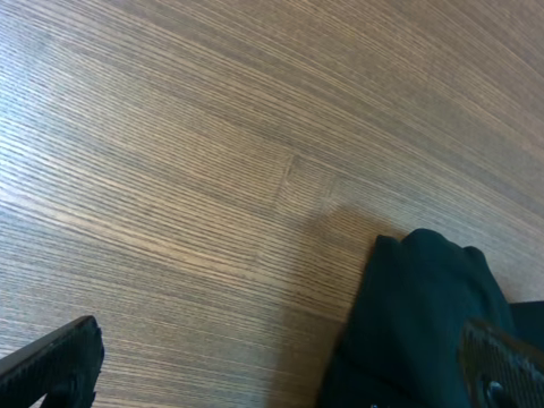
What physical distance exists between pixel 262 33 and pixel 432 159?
0.566ft

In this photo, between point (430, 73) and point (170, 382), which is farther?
point (430, 73)

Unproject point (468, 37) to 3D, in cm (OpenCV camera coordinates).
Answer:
(17.8, -15.0, 32.5)

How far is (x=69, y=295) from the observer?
0.21m

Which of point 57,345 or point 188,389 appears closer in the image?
point 57,345

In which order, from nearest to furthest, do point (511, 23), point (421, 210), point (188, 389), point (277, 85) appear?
point (188, 389) → point (277, 85) → point (421, 210) → point (511, 23)

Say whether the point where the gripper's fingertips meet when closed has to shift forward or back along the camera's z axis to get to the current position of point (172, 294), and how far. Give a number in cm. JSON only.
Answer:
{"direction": "forward", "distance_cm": 13.9}

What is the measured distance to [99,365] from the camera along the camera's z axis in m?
0.10

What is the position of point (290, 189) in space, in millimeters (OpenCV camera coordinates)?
(13, -10, 263)

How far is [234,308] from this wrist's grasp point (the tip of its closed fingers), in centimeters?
15.9

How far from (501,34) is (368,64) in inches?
6.25

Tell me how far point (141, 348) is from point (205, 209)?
9.4 centimetres

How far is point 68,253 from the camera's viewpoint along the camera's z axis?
0.704ft

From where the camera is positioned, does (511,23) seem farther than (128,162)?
Yes

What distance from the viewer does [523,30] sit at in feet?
1.15

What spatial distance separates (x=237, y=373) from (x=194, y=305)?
2.22 inches

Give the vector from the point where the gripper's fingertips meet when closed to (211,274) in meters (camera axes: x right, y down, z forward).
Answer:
(-0.042, 0.012, 0.148)

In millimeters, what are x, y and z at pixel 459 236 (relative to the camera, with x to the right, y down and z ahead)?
(165, 28, 318)

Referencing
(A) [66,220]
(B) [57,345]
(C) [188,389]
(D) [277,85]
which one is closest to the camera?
(B) [57,345]

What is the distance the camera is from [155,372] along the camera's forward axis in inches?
9.05

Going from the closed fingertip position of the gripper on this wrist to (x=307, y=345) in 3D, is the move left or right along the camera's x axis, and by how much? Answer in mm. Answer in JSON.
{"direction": "right", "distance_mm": 24}

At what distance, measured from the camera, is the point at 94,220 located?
0.22 m

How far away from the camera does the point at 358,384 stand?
9.99 inches

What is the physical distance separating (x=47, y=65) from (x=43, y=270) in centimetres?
11.7

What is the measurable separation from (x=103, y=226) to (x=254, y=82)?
0.14 meters

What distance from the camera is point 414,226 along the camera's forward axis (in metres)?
0.30

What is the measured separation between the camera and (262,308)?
25.4cm
